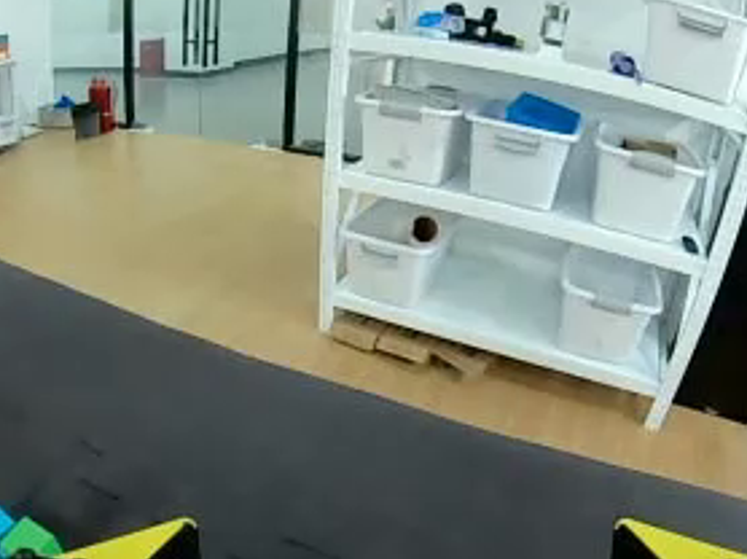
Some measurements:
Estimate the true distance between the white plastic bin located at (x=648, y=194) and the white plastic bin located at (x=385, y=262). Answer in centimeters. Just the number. 80.4
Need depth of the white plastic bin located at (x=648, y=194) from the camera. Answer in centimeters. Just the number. 139.6
